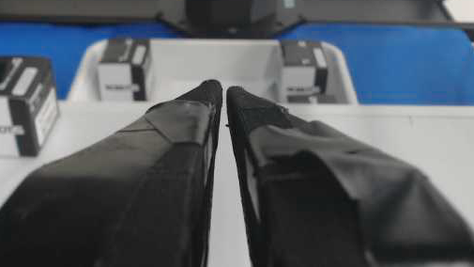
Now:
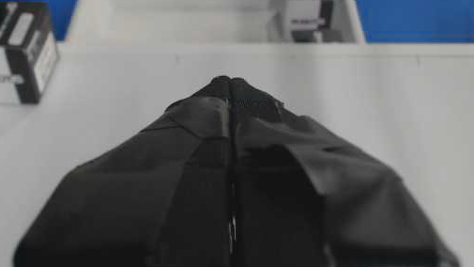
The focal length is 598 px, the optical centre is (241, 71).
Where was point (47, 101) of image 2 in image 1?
[46, 153]
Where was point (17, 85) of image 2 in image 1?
[17, 136]
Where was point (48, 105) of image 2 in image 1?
[46, 159]
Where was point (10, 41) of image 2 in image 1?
[14, 92]
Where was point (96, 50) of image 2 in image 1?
[96, 108]
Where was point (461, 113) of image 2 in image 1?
[455, 169]
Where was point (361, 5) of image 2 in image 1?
[355, 76]
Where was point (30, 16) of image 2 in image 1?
[34, 70]
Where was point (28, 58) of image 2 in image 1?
[30, 109]
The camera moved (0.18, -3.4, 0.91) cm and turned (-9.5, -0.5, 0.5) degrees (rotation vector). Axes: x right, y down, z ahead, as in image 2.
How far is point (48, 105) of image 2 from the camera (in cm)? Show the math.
In image 1: (46, 159)
Lens distortion: small
Corrected for the turn = (46, 159) rotated by (9.5, 0.5, -0.5) degrees = (54, 61)
Shift in y = 61 - 105 = -44 px
Pixels from centre = 61 - 71 = -10 px
Depth = (focal length × move down - pixels from centre × move ahead) / shift = (598 × (-3.4) - (-10) × 0.91) / (-44) = (-2033.2 - (-9.1)) / (-44) = -2024.1 / (-44) = 46.0 cm
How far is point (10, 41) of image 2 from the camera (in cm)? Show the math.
In image 1: (14, 92)
Lens distortion: small
Corrected for the turn = (14, 92) rotated by (9.5, 0.5, -0.5) degrees = (18, -6)
Shift in y = -6 - 41 = -47 px
Pixels from centre = -6 - 71 = -77 px
Depth = (focal length × move down - pixels from centre × move ahead) / shift = (598 × (-3.4) - (-77) × 0.91) / (-47) = (-2033.2 - (-70.07)) / (-47) = -1963.13 / (-47) = 41.8 cm
